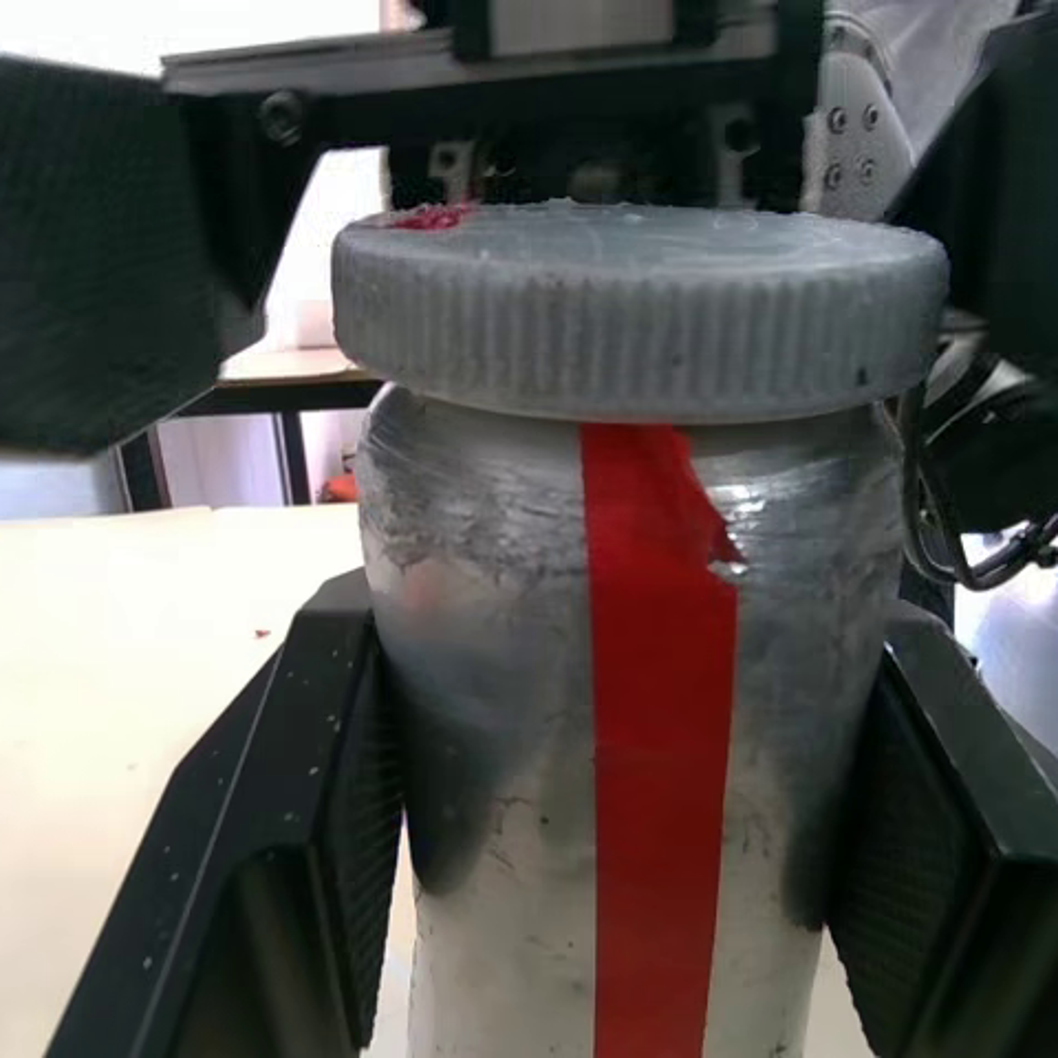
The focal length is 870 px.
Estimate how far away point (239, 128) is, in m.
0.089
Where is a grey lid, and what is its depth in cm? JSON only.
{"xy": [558, 309], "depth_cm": 5.4}
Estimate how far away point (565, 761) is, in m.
0.065
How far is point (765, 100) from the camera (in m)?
0.094
